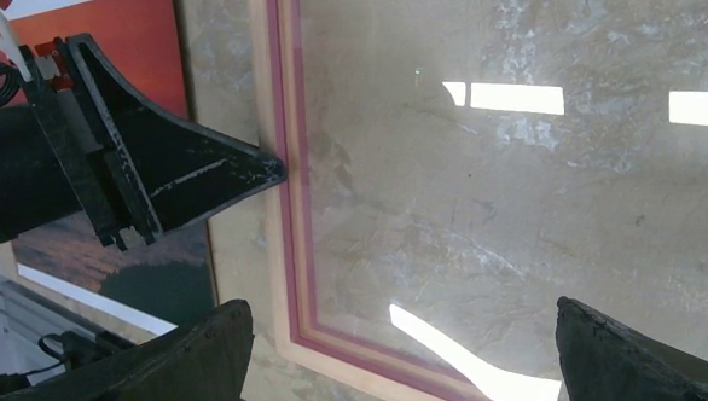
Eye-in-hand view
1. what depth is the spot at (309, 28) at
It's roughly 304 millimeters from the lens.
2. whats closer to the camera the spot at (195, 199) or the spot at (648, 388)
Pretty sure it's the spot at (648, 388).
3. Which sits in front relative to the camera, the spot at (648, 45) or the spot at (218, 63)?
The spot at (648, 45) is nearer the lens.
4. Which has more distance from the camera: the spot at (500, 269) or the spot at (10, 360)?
The more distant is the spot at (10, 360).
